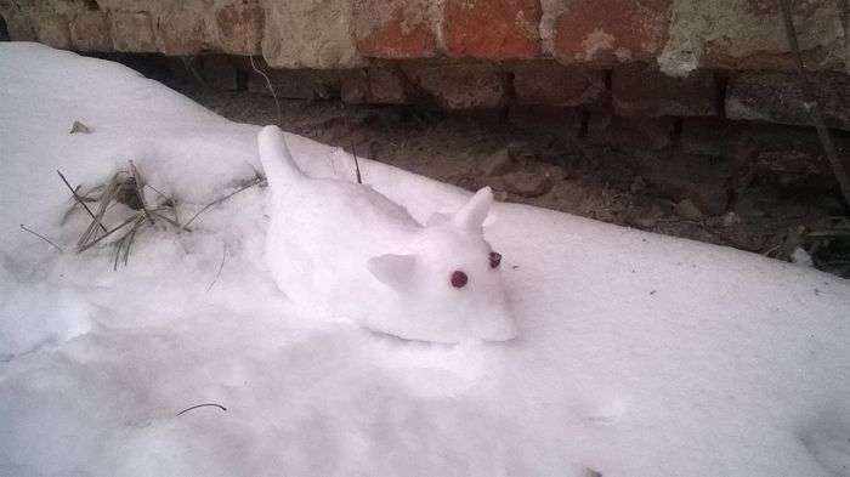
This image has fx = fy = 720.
The object referred to as the dry grass tuft is roughly 0.240 m long.
To grasp the small stick on snow at [220, 202], the gripper must open about 0.004 m.
The 3D distance between the dry grass tuft at [136, 205] and the small stick on snow at [220, 202] comes to 0.105 m.
